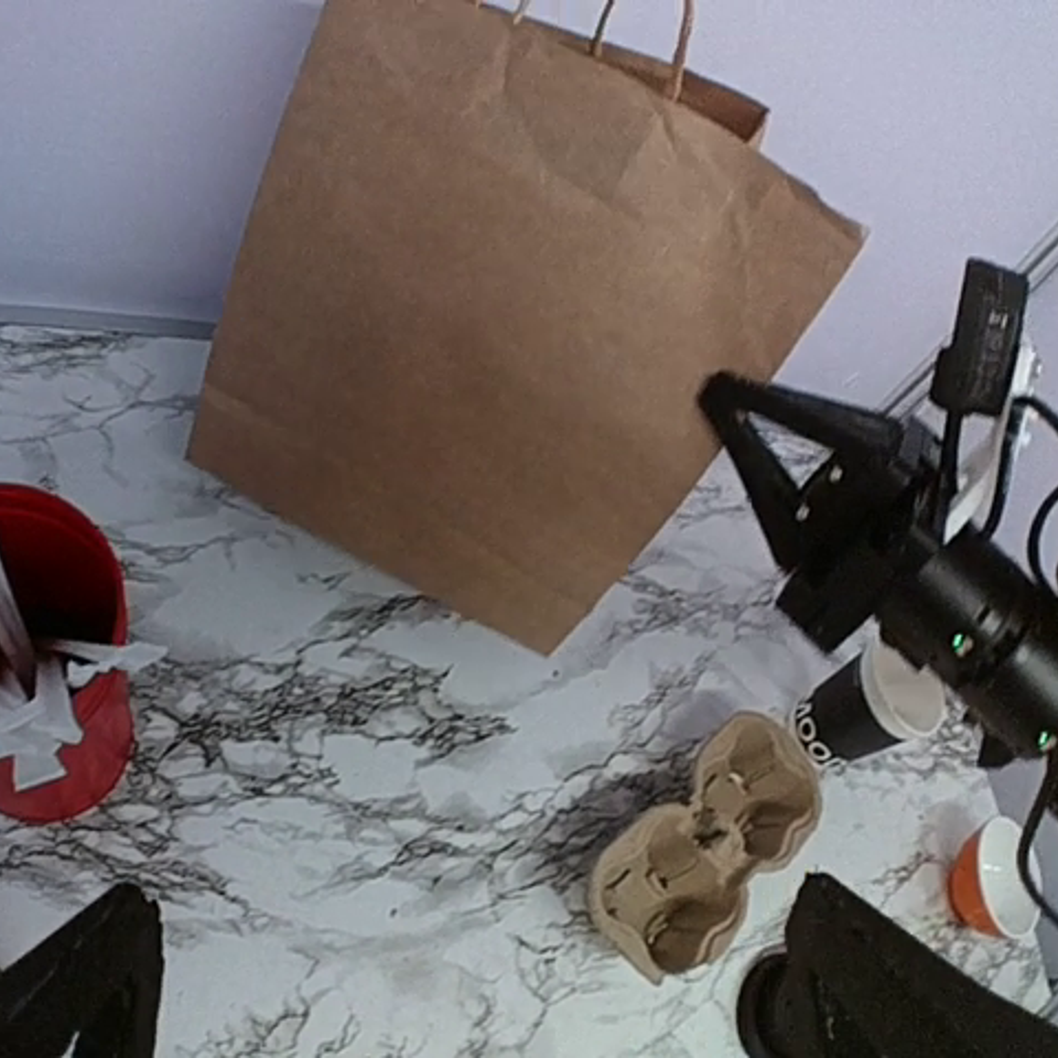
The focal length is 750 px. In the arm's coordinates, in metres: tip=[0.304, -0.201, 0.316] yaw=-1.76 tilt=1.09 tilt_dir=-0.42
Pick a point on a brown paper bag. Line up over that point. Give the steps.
Brown paper bag: at (508, 252)
Going straight down, the gripper lands at: (234, 971)
Offset right in the picture ≈ 0.035 m
Offset up in the picture ≈ 0.239 m
Picture right, in the arm's axes = (cos(yaw), sin(yaw)) = (cos(-1.76), sin(-1.76)) = (-0.188, -0.982)
Picture up, in the arm's axes = (-sin(yaw), cos(yaw)) = (0.982, -0.188)
Move = offset right × picture right + offset up × picture up = 0.035 × (-0.188, -0.982) + 0.239 × (0.982, -0.188) = (0.228, -0.079) m
Goal = tip + move = (0.304, -0.201) + (0.228, -0.079) = (0.532, -0.280) m
Distance to move = √(0.228² + (-0.079)²) = 0.241 m
Already lined up (within 0.02 m)? 0.241 ≥ 0.02, so no
